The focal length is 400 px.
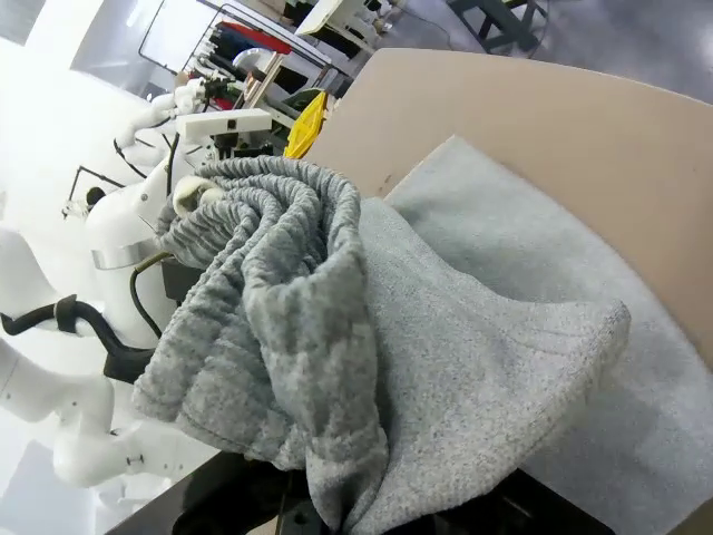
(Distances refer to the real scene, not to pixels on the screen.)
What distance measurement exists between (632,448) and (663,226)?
111 mm

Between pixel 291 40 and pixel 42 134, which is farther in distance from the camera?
pixel 291 40

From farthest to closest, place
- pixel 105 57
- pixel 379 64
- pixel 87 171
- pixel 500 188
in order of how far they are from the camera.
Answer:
pixel 105 57 → pixel 87 171 → pixel 379 64 → pixel 500 188

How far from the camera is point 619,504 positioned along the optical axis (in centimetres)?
13.3

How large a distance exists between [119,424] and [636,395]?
3.084ft

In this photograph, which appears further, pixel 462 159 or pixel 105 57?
pixel 105 57

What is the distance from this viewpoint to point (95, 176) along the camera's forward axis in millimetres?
2059

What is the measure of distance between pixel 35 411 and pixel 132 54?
5.396 m

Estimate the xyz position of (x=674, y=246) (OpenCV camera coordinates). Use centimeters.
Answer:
(15.7, -1.6, 15.6)

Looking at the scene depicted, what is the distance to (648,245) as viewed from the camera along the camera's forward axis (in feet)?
0.554

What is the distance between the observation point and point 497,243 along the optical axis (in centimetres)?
25.7

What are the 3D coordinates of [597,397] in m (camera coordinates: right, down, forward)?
(0.116, 0.057, 0.166)

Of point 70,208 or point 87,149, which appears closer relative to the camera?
point 70,208

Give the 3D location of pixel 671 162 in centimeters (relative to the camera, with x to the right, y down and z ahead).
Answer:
(17.2, -6.4, 16.7)

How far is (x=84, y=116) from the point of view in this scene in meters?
3.057

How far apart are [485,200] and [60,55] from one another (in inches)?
170.90

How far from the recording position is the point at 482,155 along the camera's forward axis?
0.299m

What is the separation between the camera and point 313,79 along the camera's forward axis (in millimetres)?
3868

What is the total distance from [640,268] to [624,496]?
0.111m

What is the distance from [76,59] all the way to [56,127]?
71.2 centimetres

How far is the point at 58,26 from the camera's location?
2538 mm

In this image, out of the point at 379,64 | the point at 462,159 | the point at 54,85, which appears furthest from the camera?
the point at 54,85

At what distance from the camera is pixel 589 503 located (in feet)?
0.476
